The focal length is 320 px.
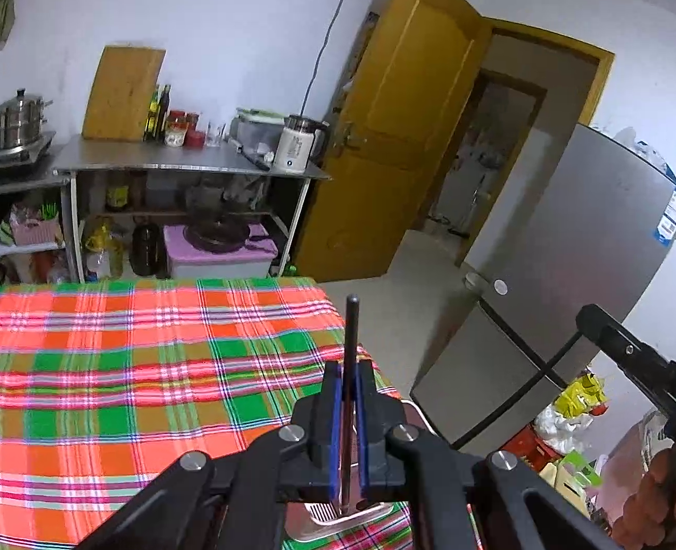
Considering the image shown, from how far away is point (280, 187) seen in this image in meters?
1.657

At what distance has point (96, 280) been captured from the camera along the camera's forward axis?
1124mm

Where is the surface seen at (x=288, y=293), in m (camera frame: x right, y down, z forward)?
(-0.103, 0.038, 0.661)

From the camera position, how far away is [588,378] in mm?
929

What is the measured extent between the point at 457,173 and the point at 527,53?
1691 millimetres

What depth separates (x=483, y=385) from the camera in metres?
1.105

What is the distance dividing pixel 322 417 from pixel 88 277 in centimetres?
150.4

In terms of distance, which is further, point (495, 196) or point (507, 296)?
point (495, 196)

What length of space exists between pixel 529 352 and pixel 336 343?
0.797m

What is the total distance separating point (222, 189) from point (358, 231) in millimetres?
824

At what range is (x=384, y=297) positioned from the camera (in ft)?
6.925

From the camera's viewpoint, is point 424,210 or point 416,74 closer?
point 416,74

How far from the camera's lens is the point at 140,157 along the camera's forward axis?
991 millimetres

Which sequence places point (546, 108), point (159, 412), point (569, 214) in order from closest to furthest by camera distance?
point (159, 412) → point (569, 214) → point (546, 108)

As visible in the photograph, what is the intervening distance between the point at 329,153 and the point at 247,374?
1240 millimetres

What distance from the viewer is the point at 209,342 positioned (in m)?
0.464

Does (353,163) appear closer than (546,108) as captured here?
Yes

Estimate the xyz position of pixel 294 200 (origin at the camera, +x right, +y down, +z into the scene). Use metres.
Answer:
(-0.213, -0.362, 1.525)

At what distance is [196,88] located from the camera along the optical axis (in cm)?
121.2

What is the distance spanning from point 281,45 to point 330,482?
5.701 ft

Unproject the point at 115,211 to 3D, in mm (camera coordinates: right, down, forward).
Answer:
(-1024, -303, 1194)

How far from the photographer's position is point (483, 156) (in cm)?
346.3

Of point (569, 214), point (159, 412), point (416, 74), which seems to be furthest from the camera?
point (416, 74)
